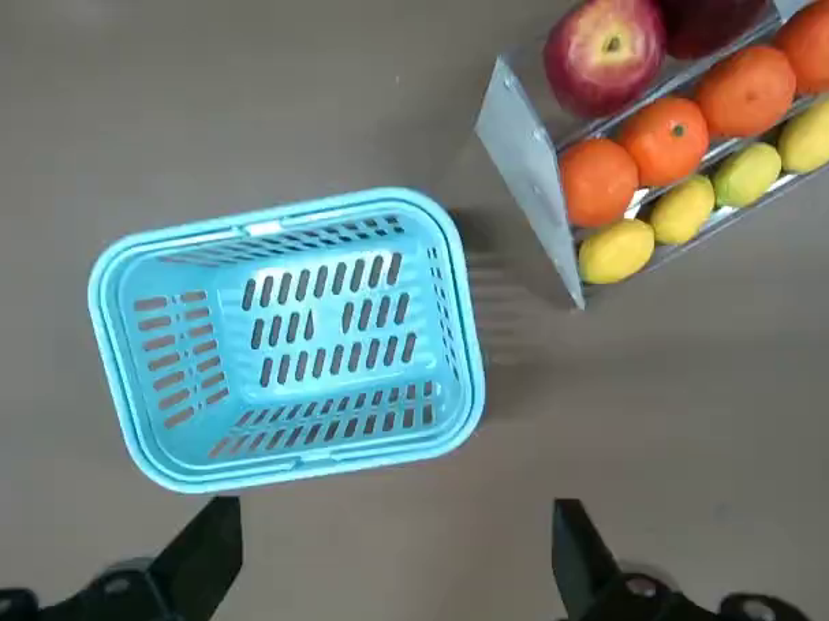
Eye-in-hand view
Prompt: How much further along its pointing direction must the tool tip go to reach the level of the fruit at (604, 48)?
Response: Something like 0.214m.

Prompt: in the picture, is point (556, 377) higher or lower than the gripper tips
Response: In the picture, point (556, 377) appears higher than the gripper tips.

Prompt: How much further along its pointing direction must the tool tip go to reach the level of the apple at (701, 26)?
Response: Something like 0.227m.

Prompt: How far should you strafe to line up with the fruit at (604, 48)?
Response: Close to 0.118m to the right.

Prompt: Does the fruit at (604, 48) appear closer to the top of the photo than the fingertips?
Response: Yes.

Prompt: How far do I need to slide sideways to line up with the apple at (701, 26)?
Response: Roughly 0.186m to the right for the apple at (701, 26).

